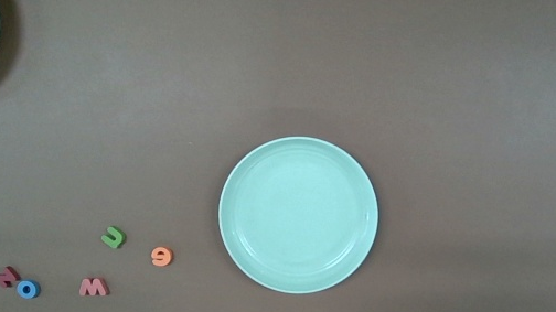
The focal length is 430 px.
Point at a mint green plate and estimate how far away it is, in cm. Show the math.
Position in the image: (299, 214)
Edge pixels: (242, 159), (354, 271)
Size in the image = √((354 - 242)² + (271 - 159)²) = 158 px
Physical size ≈ 19.9 cm
Depth = focal length × physical size / size in the image = 430 × 19.9 / 158 = 54.2 cm
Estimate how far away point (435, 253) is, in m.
0.566
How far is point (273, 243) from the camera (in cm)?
56.0
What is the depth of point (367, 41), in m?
0.526
